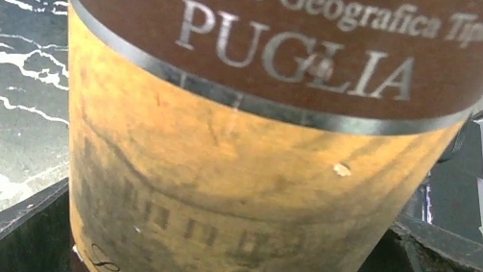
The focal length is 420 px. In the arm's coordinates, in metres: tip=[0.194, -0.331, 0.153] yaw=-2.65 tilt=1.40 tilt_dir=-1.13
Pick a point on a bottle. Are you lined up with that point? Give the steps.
Bottle: pixel (296, 35)
Spot straight below the gripper: (145, 269)
Error right in the picture ≈ -0.018 m (as if seen from straight overhead; perspective puts the point's pixel right of the landing spot)
Error up in the picture ≈ -0.025 m (as if seen from straight overhead; perspective puts the point's pixel above the landing spot)
Picture right, in the arm's axes = (cos(yaw), sin(yaw)) = (cos(-2.65), sin(-2.65)) = (-0.882, -0.472)
Picture up, in the arm's axes = (-sin(yaw), cos(yaw)) = (0.472, -0.882)
Move = error right * picture right + error up * picture up = -0.018 * (-0.882, -0.472) + (-0.025) * (0.472, -0.882) = (0.004, 0.031) m
New position = tip + move = (0.194, -0.331) + (0.004, 0.031) = (0.198, -0.300) m
Length of the move = sqrt(0.004^2 + 0.031^2) = 0.031 m
Lined up (within 0.02 m)? 0.031 >= 0.02, so no
